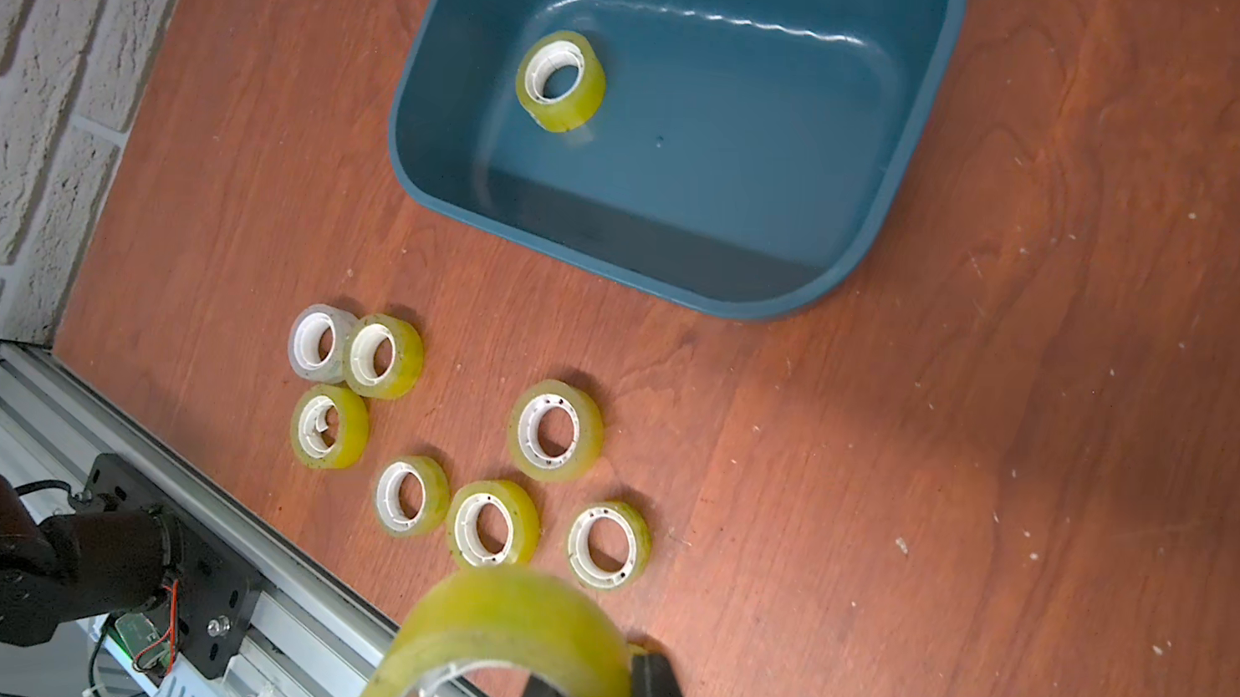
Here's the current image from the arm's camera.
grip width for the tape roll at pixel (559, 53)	5 cm
